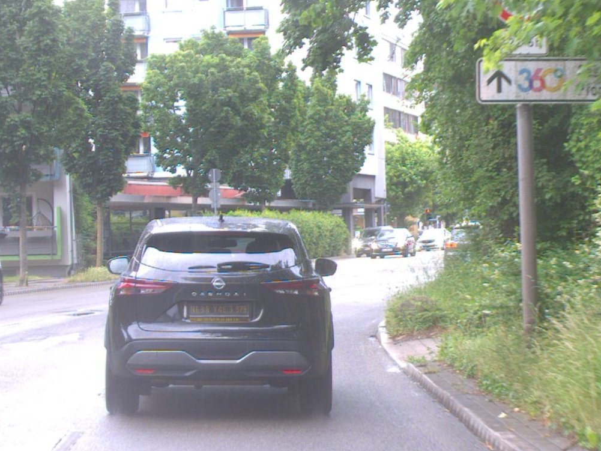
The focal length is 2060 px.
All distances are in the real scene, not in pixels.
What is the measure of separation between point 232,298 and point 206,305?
0.72 ft

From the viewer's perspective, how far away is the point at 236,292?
50.7ft

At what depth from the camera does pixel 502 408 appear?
16941 millimetres

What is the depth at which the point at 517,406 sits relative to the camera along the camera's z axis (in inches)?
652

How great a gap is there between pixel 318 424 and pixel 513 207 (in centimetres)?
1253

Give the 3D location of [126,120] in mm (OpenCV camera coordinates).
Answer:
(-5831, -3502, 69028)

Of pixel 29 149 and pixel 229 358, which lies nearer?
pixel 229 358

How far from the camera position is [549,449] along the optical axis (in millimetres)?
14045

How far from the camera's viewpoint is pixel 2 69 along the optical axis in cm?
6056

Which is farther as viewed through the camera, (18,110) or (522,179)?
(18,110)

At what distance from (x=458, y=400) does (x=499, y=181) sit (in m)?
10.1

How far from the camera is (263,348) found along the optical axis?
50.7 ft

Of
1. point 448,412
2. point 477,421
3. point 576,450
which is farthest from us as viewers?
point 448,412

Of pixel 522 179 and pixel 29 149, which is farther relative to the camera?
pixel 29 149

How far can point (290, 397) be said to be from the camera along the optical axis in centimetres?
1554

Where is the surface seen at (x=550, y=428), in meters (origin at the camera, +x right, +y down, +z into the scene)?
(1.80, 1.45, 14.78)

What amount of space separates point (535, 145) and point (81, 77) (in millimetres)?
36380

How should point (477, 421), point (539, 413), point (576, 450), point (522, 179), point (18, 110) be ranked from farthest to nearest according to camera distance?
point (18, 110)
point (522, 179)
point (477, 421)
point (539, 413)
point (576, 450)

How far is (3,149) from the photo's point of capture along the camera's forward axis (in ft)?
199

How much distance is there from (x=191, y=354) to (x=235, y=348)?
33 cm

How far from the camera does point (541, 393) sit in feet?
51.5

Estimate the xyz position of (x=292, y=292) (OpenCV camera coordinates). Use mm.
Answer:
(-63, 507, 15563)

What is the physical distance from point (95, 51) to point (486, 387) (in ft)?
149
